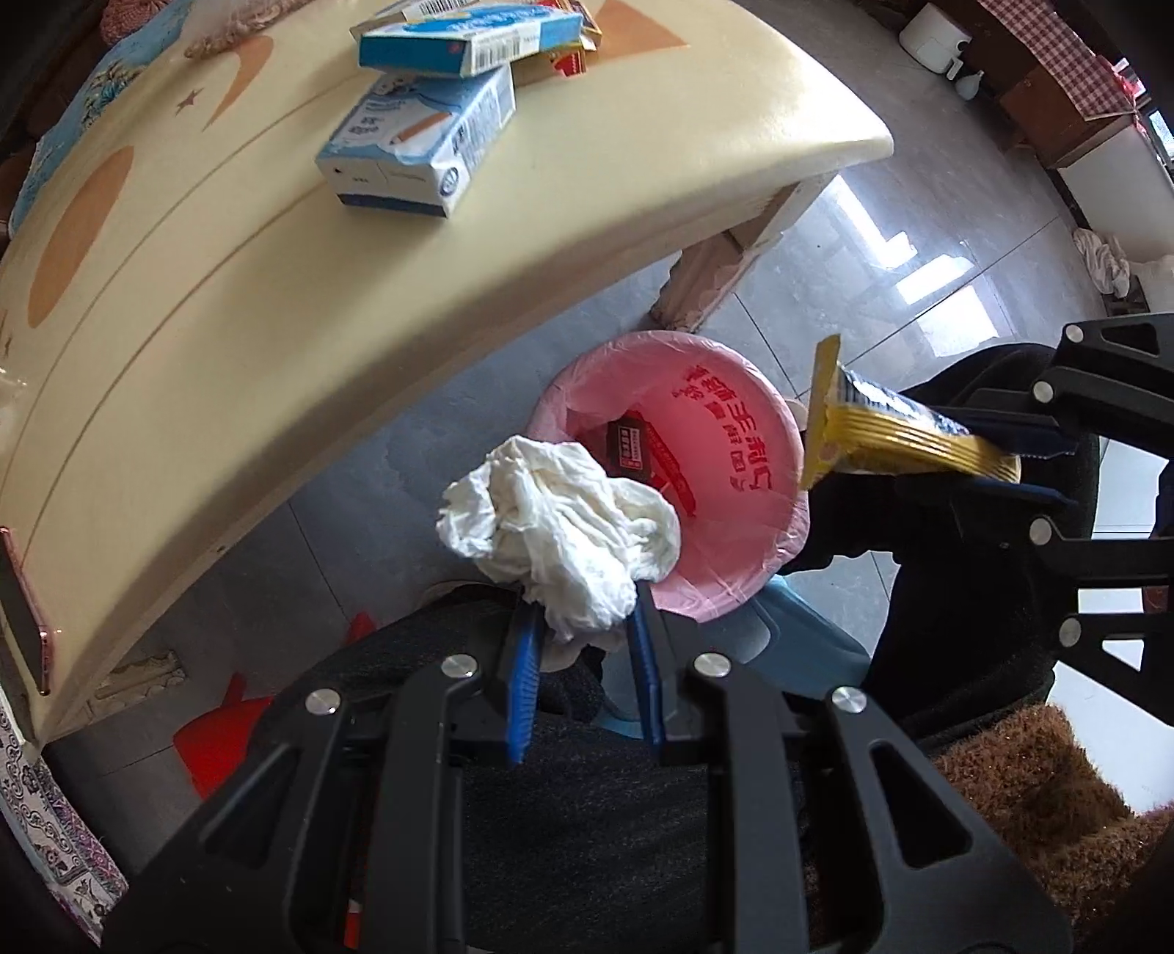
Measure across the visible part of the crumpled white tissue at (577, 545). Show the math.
Real size ~ 4.9 cm
Edge pixels: (490, 453), (634, 606)
Size in pixels = sqrt((634 - 490)**2 + (606 - 453)**2) = 210 px
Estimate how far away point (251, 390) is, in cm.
16.8
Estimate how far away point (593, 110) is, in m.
0.19
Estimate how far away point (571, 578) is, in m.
0.09
